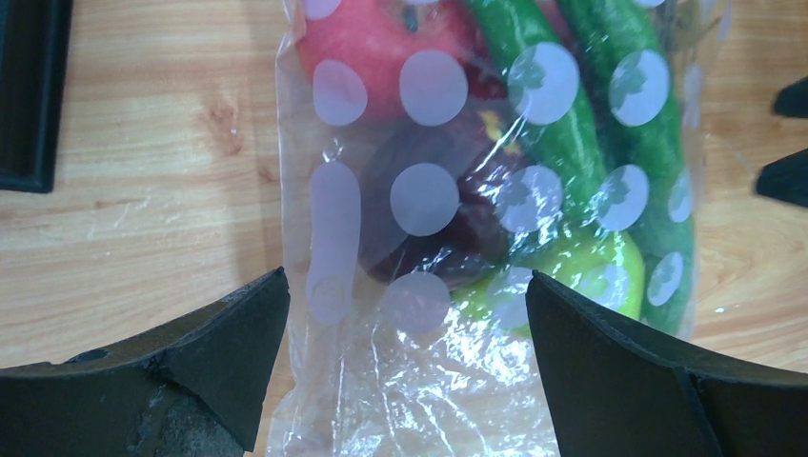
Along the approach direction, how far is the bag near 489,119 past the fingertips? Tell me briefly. 39 millimetres from the fingertips.
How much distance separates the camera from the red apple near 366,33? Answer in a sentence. It's 144 millimetres away.
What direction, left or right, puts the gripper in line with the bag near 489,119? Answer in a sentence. That's right.
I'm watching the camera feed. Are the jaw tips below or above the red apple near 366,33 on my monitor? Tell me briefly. The jaw tips appear below the red apple near 366,33 in the image.
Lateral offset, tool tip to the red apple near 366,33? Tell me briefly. For the red apple near 366,33: 15 millimetres to the left.
